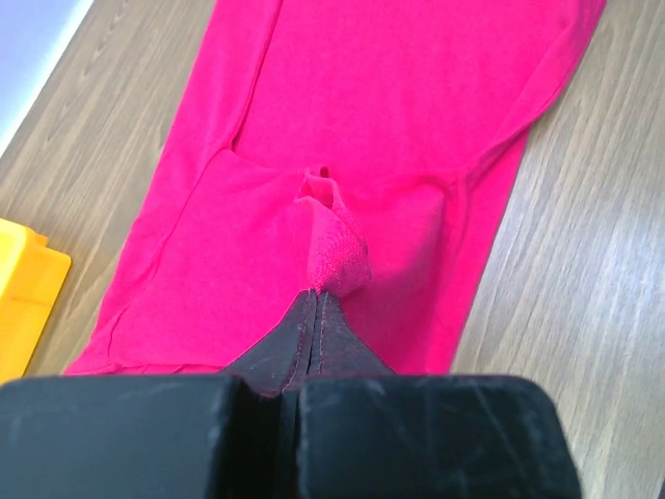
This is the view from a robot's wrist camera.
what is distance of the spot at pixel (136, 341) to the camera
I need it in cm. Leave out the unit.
33.3

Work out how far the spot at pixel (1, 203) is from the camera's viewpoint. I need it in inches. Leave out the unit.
18.5

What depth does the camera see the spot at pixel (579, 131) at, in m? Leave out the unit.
0.287

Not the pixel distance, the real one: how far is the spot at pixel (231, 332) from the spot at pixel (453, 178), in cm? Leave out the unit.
20.8

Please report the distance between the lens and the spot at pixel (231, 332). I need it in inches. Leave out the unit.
12.7

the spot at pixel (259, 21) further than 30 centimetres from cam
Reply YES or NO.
YES

